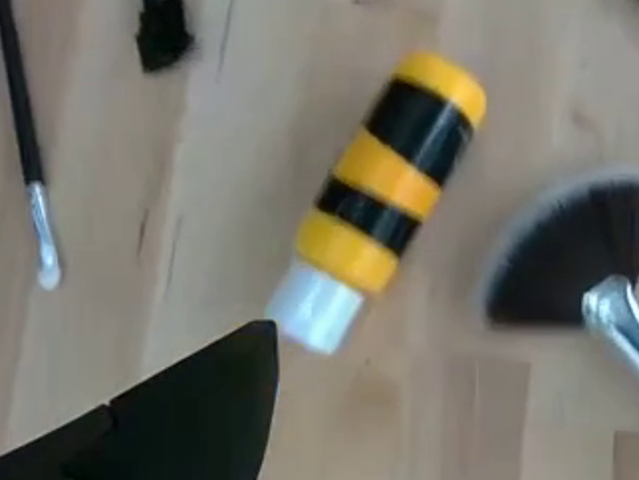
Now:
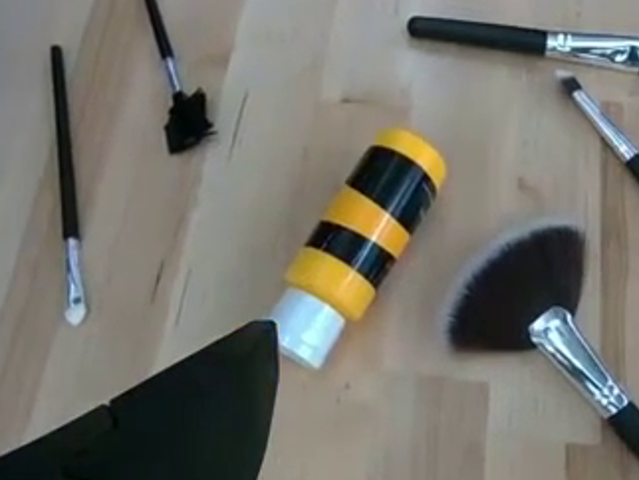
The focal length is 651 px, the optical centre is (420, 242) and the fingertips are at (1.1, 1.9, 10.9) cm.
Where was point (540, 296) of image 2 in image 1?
[596, 263]
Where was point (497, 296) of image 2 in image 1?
[544, 265]
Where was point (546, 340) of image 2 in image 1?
[599, 316]
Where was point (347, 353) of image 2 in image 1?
[366, 327]
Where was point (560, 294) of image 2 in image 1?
[620, 260]
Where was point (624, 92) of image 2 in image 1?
out of view
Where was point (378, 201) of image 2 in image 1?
[401, 152]
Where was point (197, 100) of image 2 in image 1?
[173, 4]
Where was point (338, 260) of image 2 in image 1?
[354, 229]
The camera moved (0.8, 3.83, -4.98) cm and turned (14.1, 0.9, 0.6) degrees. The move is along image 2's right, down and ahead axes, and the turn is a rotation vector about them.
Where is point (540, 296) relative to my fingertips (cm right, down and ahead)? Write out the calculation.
Match in image 1: (596, 263)
Lens distortion: small
Corrected for the turn = (596, 263) rotated by (-14.1, -0.9, -0.6) degrees = (593, 426)
Disparity in y = 426 - 296 = 130 px
Pixels from centre = 426 - 242 = 184 px
Depth = (focal length * move down - pixels from centre * move ahead) / disparity = (651 * 3.83 - 184 * (-4.98)) / 130 = (2493.33 - (-916.32)) / 130 = 3409.65 / 130 = 26.2 cm
Right of the camera = (x - centre x) * depth / focal length = (540 - 420) * 26.2 / 651 = 4.8 cm
Down from the camera = (y - centre y) * depth / focal length = (296 - 242) * 26.2 / 651 = 2.2 cm
Offset = (right, down, depth) - fingertips = (4.8, 2.2, 26.2) - (1.1, 1.9, 10.9) = (3.7, 0.3, 15.3) cm
Between the fingers? no
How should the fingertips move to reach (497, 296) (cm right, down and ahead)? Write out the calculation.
Match in image 1: (544, 265)
Lens distortion: small
Corrected for the turn = (544, 265) rotated by (-14.1, -0.9, -0.6) degrees = (539, 429)
Disparity in y = 429 - 296 = 133 px
Pixels from centre = 429 - 242 = 187 px
Depth = (focal length * move down - pixels from centre * move ahead) / disparity = (651 * 3.83 - 187 * (-4.98)) / 133 = (2493.33 - (-931.26)) / 133 = 3424.59 / 133 = 25.7 cm
Right of the camera = (x - centre x) * depth / focal length = (497 - 420) * 25.7 / 651 = 3.0 cm
Down from the camera = (y - centre y) * depth / focal length = (296 - 242) * 25.7 / 651 = 2.1 cm
Offset = (right, down, depth) - fingertips = (3.0, 2.1, 25.7) - (1.1, 1.9, 10.9) = (1.9, 0.2, 14.8) cm
Between the fingers? no
